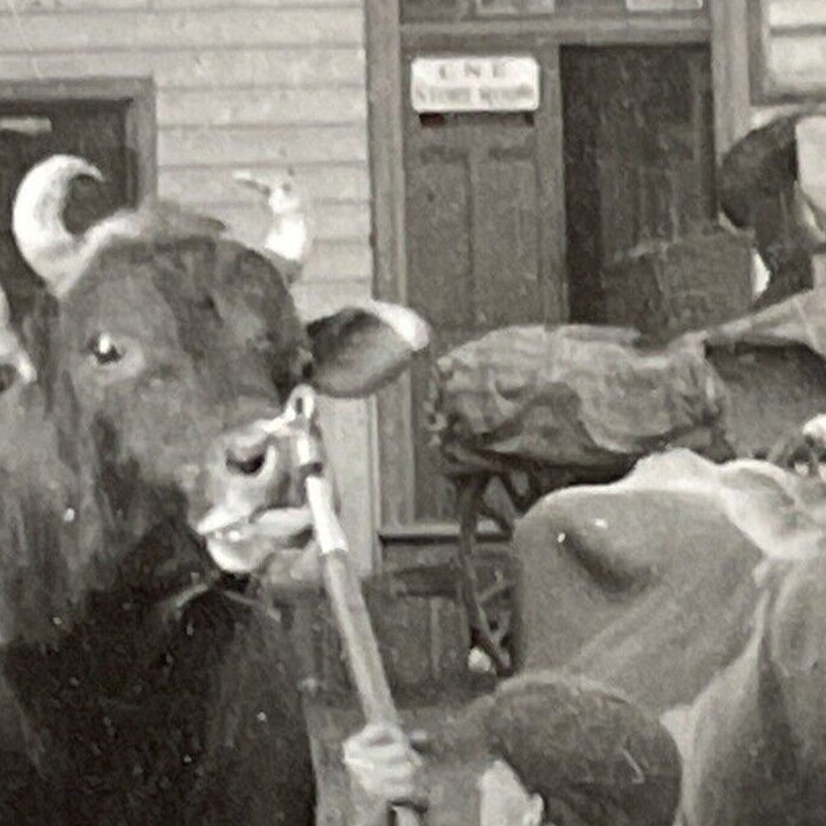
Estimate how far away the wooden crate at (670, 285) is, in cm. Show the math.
Edge pixels: (604, 298), (756, 271)
Real span ≈ 17.5 cm
Apparent span = sqrt((756 - 604)^2 + (298 - 271)^2) = 154 px
Focal length ≈ 3480 px
Distance = focal length * real span / apparent span = 3480 * 17.5 / 154 = 395.5 cm
